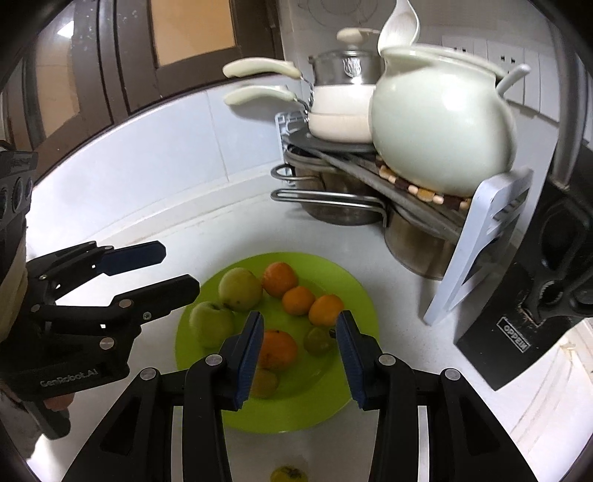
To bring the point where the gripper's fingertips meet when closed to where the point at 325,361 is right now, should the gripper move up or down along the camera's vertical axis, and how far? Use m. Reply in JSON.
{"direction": "down", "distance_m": 0.066}

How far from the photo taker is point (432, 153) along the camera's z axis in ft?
0.464

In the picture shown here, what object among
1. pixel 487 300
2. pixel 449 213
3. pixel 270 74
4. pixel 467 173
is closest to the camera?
pixel 467 173

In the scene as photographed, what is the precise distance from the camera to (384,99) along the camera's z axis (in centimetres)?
15.2

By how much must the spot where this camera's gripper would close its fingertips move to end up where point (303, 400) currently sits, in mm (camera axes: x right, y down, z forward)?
(2, 90, 41)

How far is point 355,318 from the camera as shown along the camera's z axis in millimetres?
224

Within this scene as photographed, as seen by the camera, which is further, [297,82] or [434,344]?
[297,82]

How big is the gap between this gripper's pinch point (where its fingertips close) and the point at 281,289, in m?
0.121

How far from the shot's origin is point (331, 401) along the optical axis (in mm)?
164

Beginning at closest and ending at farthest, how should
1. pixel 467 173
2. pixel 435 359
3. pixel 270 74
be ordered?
1. pixel 467 173
2. pixel 435 359
3. pixel 270 74

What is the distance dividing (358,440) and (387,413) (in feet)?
0.491

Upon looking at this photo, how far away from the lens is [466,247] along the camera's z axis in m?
0.131

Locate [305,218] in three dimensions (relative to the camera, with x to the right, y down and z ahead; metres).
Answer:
(0.009, -0.063, 0.396)

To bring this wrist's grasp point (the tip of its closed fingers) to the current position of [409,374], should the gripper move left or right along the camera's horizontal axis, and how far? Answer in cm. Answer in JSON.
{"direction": "right", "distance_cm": 3.8}

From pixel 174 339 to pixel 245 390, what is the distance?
0.219 meters

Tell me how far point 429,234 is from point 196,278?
313mm

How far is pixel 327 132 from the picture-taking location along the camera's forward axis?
0.287m

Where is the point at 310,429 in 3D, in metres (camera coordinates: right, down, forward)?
(0.009, 0.154, 0.159)

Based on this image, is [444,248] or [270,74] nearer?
[444,248]

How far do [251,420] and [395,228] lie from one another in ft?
0.885

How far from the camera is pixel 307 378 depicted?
0.629ft

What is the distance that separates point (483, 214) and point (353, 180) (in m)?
0.214

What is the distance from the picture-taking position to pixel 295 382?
19.0 centimetres

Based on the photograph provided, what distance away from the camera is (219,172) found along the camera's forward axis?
429mm

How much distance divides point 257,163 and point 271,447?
477 mm

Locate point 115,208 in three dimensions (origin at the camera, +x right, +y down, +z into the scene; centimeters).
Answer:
(-39.4, -9.8, 36.3)

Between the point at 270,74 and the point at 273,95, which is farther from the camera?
the point at 270,74
